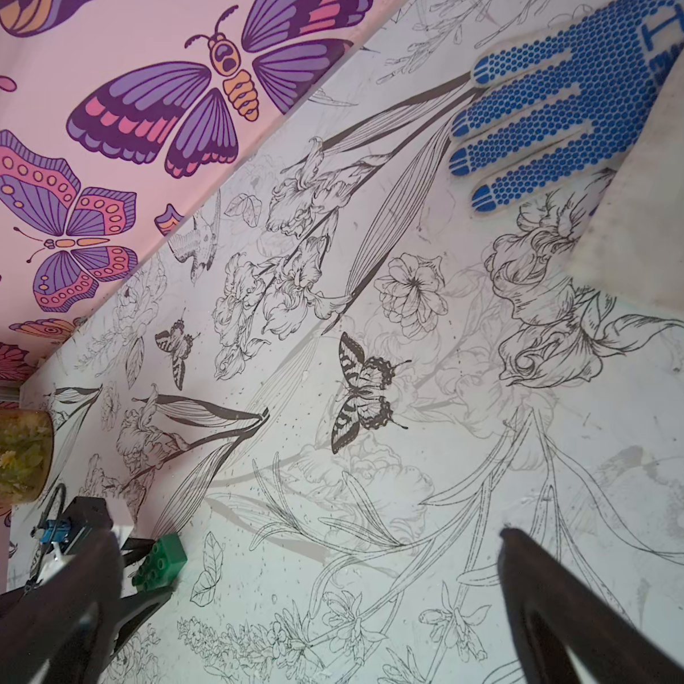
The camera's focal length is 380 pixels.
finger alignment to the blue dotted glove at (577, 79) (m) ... 0.167 right and 0.114 up
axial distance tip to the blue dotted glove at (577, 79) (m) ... 0.221
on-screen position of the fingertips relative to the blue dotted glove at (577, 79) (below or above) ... below
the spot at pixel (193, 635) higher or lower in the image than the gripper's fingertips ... lower
